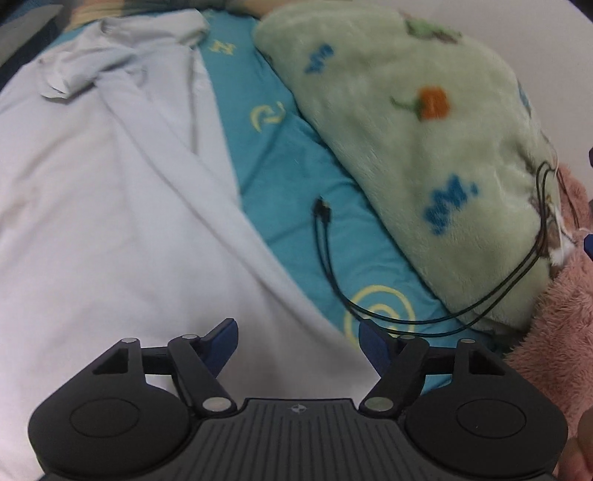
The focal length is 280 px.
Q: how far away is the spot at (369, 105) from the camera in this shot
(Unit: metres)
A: The camera is 0.263 metres from the spot at (369, 105).
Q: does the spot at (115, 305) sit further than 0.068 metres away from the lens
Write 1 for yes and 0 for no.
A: 1
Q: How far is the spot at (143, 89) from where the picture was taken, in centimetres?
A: Roughly 22.6 centimetres from the viewpoint.
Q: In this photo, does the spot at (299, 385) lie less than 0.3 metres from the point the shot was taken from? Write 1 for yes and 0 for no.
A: 1
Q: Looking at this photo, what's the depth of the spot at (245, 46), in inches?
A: That's 14.9 inches.
